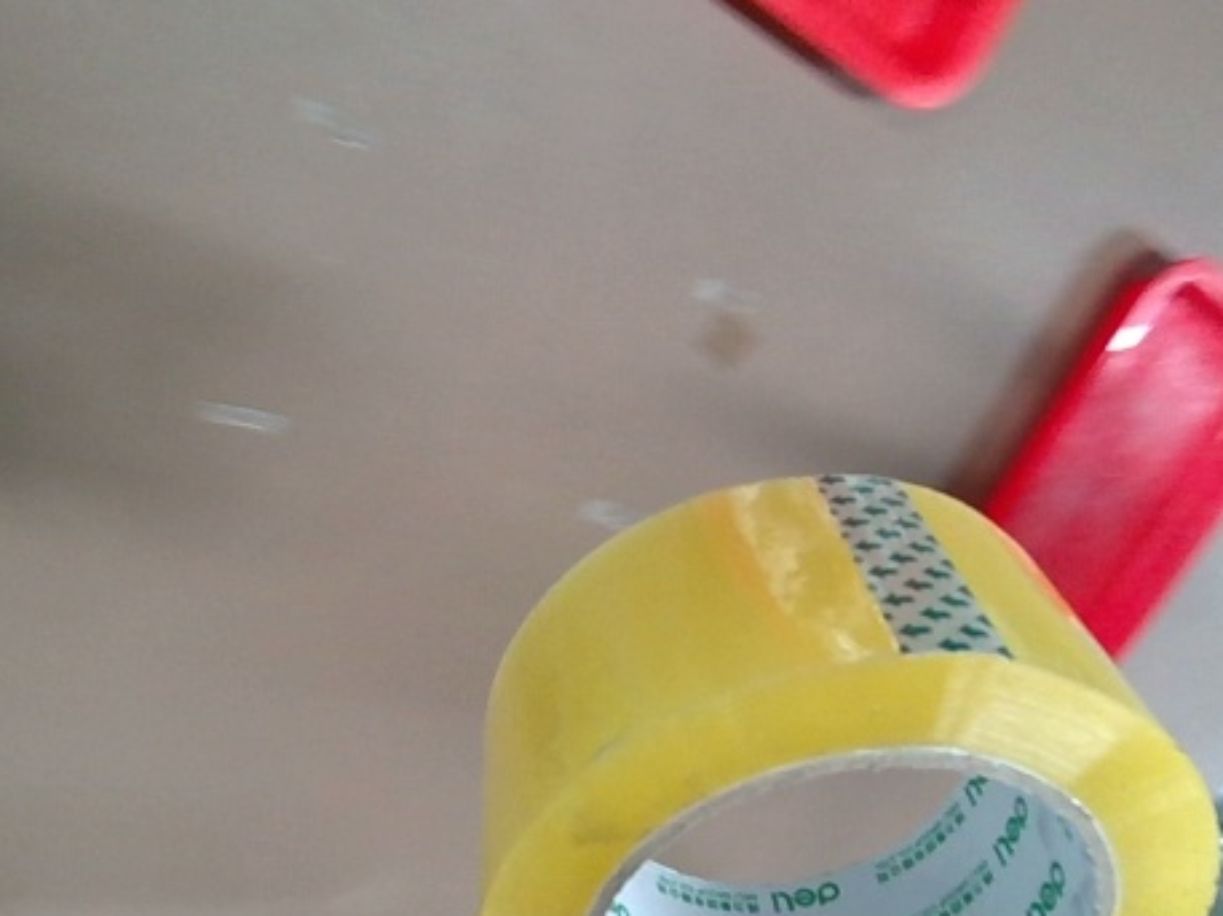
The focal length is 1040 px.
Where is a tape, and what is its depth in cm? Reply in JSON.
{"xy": [796, 641], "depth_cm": 12.3}
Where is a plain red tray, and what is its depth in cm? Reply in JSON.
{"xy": [1189, 387], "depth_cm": 75.2}
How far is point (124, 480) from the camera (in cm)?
44.3
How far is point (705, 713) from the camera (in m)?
0.121
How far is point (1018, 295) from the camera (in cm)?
63.1
